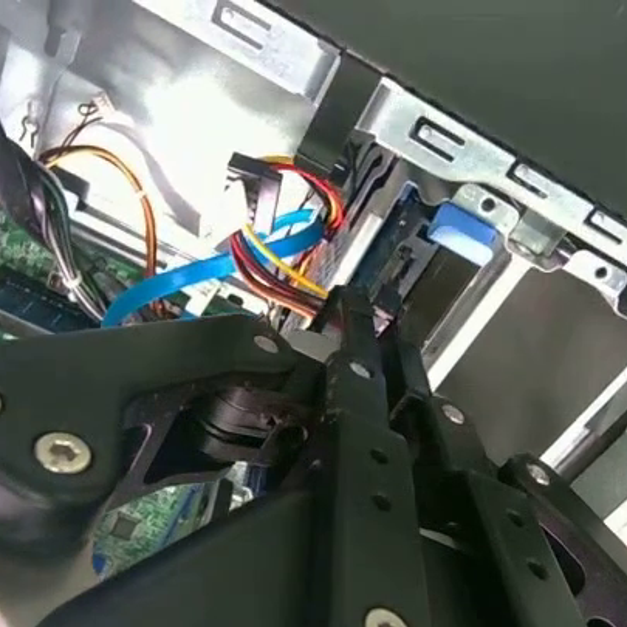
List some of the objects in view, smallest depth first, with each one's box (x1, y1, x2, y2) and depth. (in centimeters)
- blue plastic latch: [429, 203, 497, 266]; 15.0 cm
- blue flat cable: [102, 209, 324, 327]; 20.7 cm
- green circuit board: [94, 486, 194, 577]; 42.0 cm

